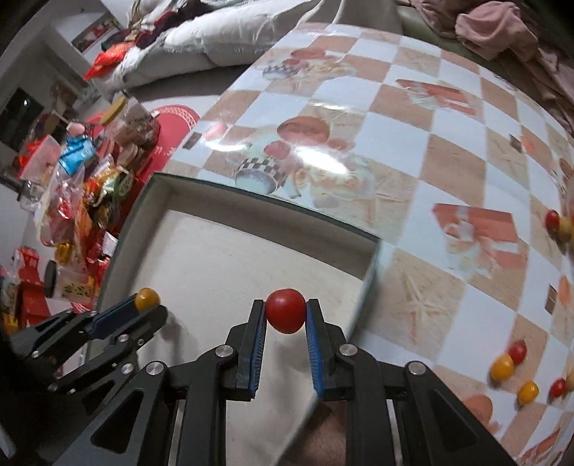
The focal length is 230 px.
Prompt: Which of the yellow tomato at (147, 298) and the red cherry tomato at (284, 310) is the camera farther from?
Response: yellow tomato

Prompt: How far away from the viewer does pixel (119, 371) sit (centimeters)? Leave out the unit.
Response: 7.9

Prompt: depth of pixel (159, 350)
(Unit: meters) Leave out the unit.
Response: 0.163

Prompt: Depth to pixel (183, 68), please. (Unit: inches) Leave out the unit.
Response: 45.1

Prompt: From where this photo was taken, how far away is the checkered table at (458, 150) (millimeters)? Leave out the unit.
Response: 166

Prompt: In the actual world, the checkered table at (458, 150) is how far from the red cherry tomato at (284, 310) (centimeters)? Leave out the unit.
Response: 21.2

